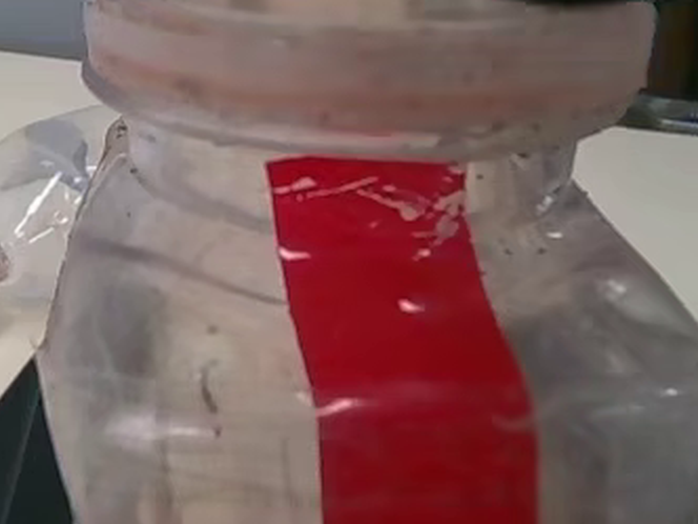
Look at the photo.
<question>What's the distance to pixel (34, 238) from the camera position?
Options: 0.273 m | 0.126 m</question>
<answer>0.273 m</answer>
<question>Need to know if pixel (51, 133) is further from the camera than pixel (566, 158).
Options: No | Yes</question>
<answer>Yes</answer>
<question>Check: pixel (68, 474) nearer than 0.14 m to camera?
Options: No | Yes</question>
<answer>Yes</answer>
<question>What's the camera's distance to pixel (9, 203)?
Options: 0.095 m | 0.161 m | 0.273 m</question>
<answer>0.273 m</answer>
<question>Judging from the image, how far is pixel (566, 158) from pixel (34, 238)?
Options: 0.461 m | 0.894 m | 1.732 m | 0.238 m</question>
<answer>0.238 m</answer>
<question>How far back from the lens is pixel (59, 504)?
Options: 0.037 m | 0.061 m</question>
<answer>0.061 m</answer>
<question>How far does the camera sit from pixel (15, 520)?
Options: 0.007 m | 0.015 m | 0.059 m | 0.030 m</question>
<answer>0.059 m</answer>
